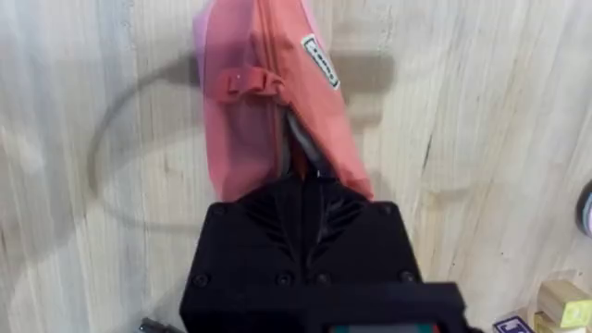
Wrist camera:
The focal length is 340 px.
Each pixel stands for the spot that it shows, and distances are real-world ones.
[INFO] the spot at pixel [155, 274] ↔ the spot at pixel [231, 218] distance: 18.5cm
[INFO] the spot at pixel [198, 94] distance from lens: 24.8cm
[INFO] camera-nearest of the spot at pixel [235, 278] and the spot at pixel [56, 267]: the spot at pixel [235, 278]
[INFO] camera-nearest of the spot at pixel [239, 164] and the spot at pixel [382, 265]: the spot at pixel [382, 265]
